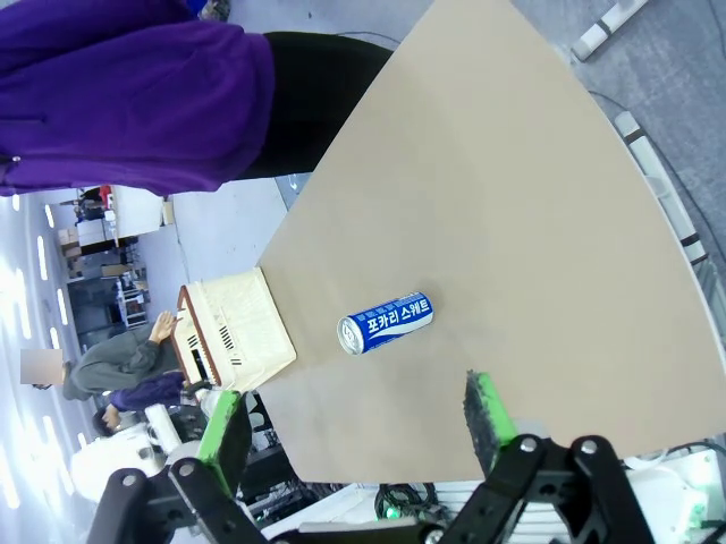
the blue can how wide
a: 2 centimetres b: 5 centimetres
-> b
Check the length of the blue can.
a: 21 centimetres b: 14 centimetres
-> b
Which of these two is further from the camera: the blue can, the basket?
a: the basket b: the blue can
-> a
